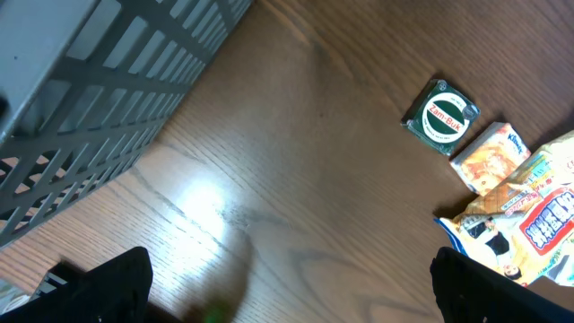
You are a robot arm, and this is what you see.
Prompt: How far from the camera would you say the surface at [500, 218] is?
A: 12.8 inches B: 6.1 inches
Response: A

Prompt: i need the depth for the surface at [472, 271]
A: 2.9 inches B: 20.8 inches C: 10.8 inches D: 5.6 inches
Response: A

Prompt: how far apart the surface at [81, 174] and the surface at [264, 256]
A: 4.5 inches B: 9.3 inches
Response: B

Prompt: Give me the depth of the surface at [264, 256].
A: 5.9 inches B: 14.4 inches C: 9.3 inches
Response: B

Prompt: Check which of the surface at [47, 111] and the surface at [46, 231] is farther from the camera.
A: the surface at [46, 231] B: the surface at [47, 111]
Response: A

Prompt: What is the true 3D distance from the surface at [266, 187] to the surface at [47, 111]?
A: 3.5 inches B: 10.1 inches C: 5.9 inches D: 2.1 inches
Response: B

